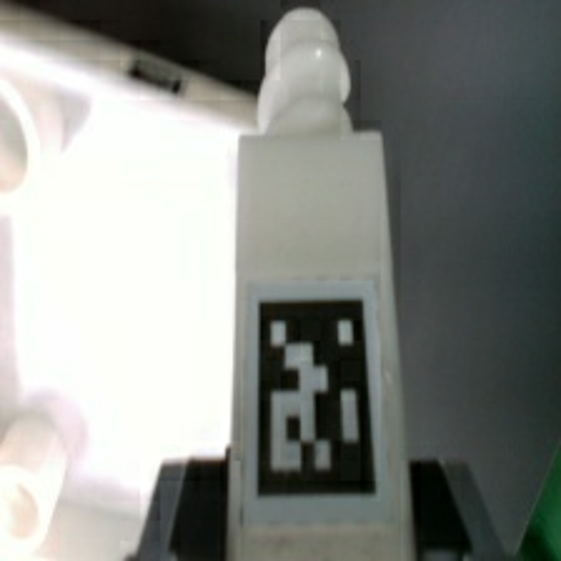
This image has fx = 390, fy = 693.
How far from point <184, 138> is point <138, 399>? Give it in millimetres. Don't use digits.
Eighty-eight millimetres
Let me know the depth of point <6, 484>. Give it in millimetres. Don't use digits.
Two hundred ten millimetres
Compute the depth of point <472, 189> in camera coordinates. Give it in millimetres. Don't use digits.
Two hundred four millimetres
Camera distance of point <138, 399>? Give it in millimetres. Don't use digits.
Two hundred nineteen millimetres
